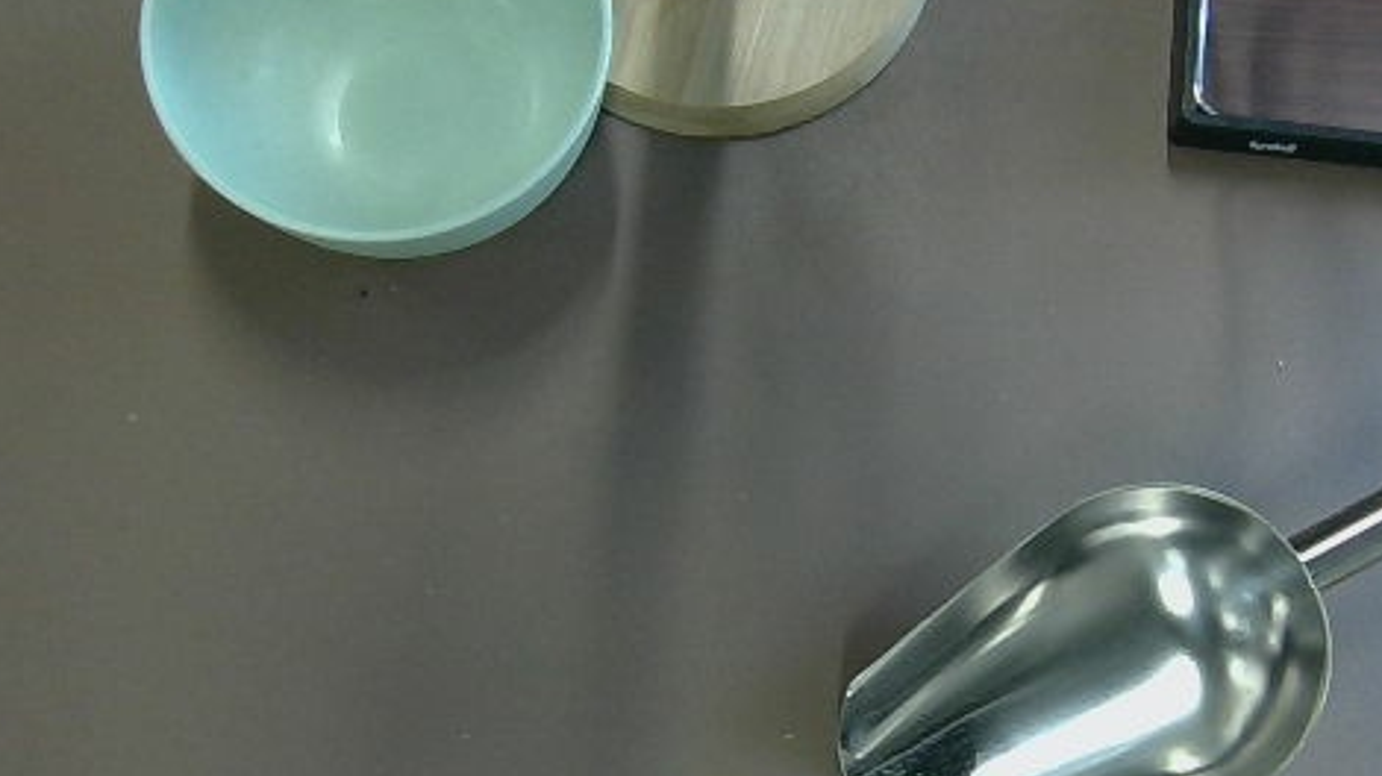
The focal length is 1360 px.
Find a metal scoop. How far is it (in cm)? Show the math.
Location: (1124, 674)
Edge pixels: (1161, 486), (1294, 752)
Size in pixels = sqrt((1294 - 1161)^2 + (752 - 486)^2) = 297 px
Physical size ≈ 8.7 cm
Distance = focal length * physical size / size in pixels = 1360 * 8.7 / 297 = 39.8 cm
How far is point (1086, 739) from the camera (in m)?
0.409
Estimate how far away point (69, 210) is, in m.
0.439
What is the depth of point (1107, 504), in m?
0.405
